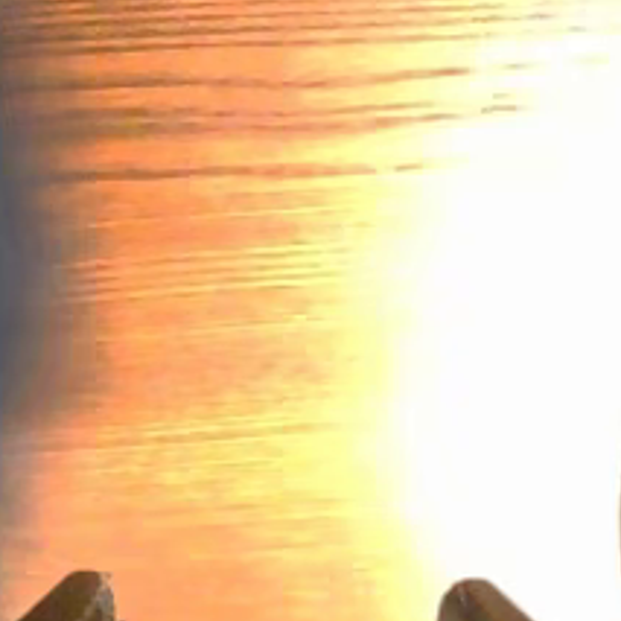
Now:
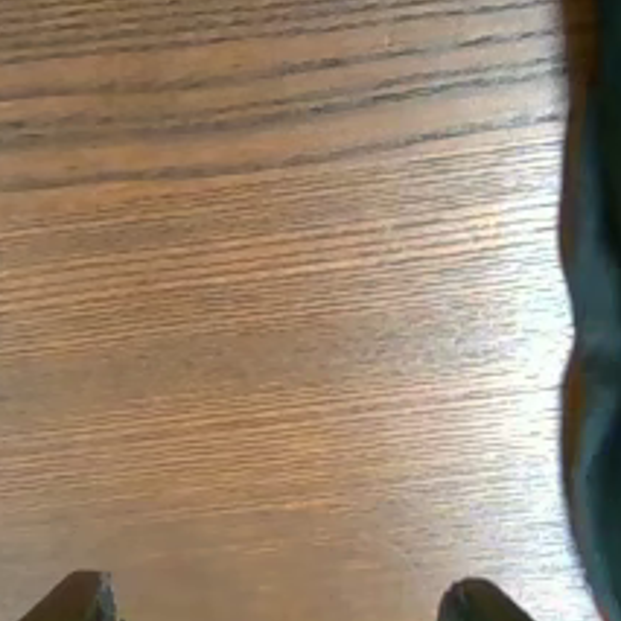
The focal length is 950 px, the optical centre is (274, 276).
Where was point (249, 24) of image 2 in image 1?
[374, 27]
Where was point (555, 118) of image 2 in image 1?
out of view
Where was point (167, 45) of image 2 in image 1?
[291, 42]
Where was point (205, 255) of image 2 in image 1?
[300, 255]
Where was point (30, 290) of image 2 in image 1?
[119, 281]
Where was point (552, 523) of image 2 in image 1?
[604, 540]
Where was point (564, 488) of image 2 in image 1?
out of view
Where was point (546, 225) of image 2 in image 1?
out of view
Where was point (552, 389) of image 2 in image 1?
out of view
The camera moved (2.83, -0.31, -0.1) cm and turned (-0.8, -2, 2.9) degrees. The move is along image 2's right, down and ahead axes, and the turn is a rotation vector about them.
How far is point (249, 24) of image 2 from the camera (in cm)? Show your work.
In image 1: (374, 27)
Lens distortion: small
Corrected for the turn = (374, 27) rotated by (0.8, 2, -2.9) degrees = (395, 6)
Parallax in x = 395 - 249 = 146 px
Pixels from centre = 395 - 274 = 121 px
Depth = (focal length · move right - pixels from centre · move ahead) / parallax = (950 · 2.83 - 121 · (-0.1)) / 146 = (2688.5 - (-12.1)) / 146 = 2700.6 / 146 = 18.5 cm
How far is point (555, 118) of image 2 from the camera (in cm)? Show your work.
In image 1: out of view, so can't triangulate
Depth ≈ 19.7 cm
